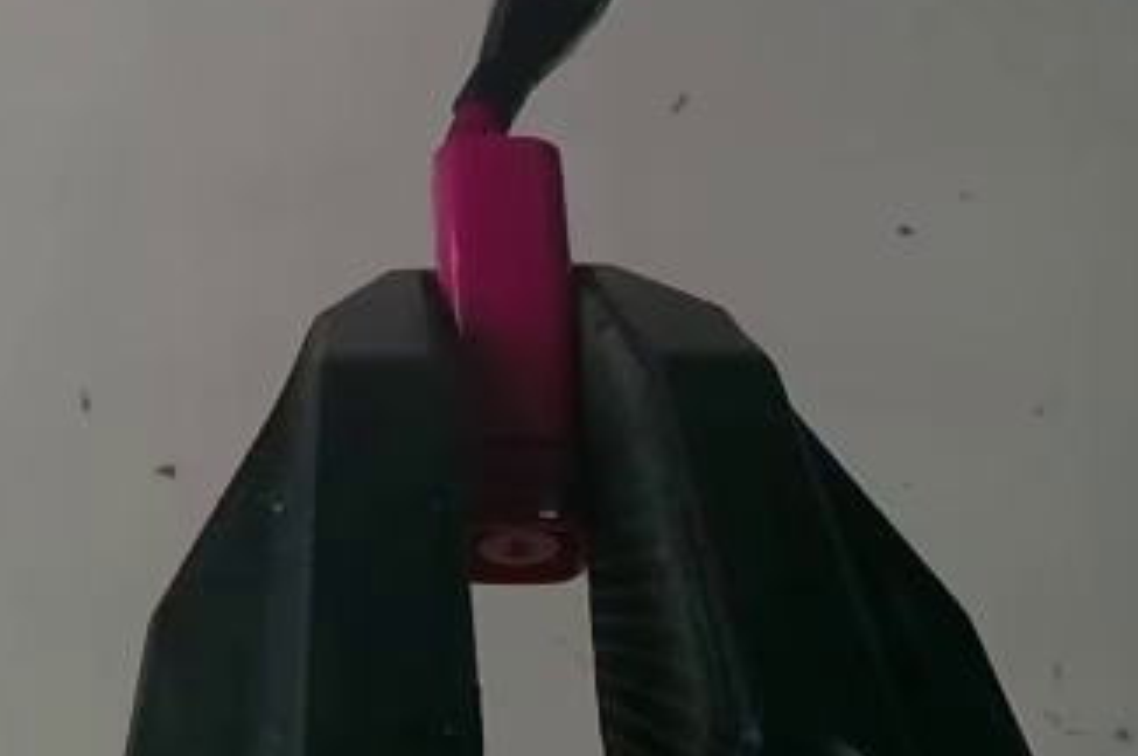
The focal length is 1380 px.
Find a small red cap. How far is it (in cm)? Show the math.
Location: (498, 281)
Opposite edges: (495, 122), (518, 584)
Apparent span = √((518 − 495)² + (584 − 122)²) = 463 px
Physical span ≈ 3.3 cm
Distance = focal length × physical span / apparent span = 1380 × 3.3 / 463 = 9.8 cm
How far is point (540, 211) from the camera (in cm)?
9.6
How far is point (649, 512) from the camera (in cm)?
7.3
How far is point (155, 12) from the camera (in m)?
0.27
